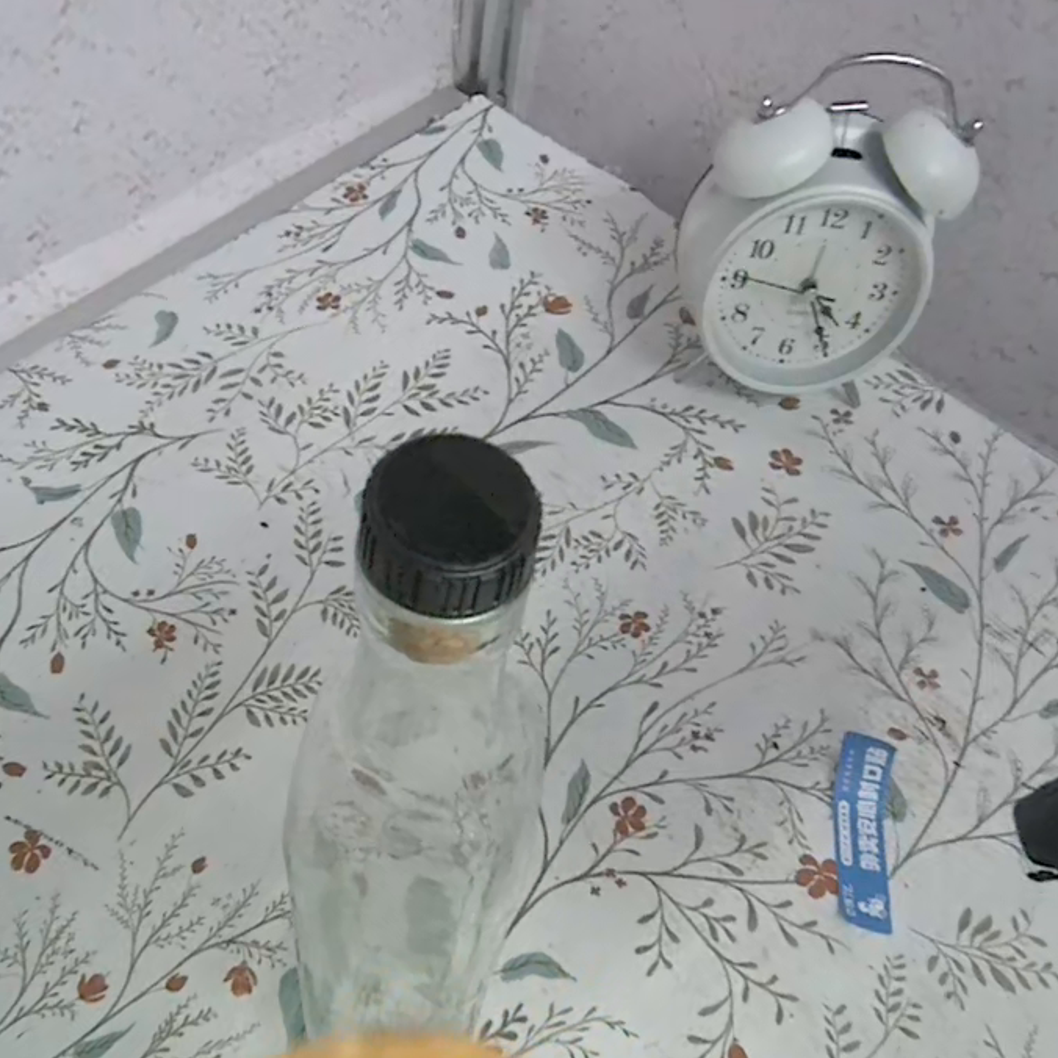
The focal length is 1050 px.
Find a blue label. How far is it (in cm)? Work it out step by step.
Location: (867, 761)
Endpoints: (861, 926), (864, 734)
Apparent size = sqrt((864 - 861)^2 + (926 - 734)^2) = 192 px
Real size: about 7.4 cm
Depth = focal length * real size / apparent size = 1050 * 7.4 / 192 = 40.5 cm
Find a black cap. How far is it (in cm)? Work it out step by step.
Location: (449, 500)
Endpoints: (433, 618), (464, 435)
Apparent size = sqrt((464 - 433)^2 + (618 - 435)^2) = 186 px
Real size: about 2.7 cm
Depth = focal length * real size / apparent size = 1050 * 2.7 / 186 = 15.2 cm
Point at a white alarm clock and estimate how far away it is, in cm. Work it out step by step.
Location: (805, 238)
Endpoints: (713, 166), (930, 266)
Apparent size = sqrt((930 - 713)^2 + (266 - 166)^2) = 239 px
Real size: about 11.0 cm
Depth = focal length * real size / apparent size = 1050 * 11.0 / 239 = 48.3 cm
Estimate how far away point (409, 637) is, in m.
0.17
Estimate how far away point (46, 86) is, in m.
0.53
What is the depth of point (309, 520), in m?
0.50
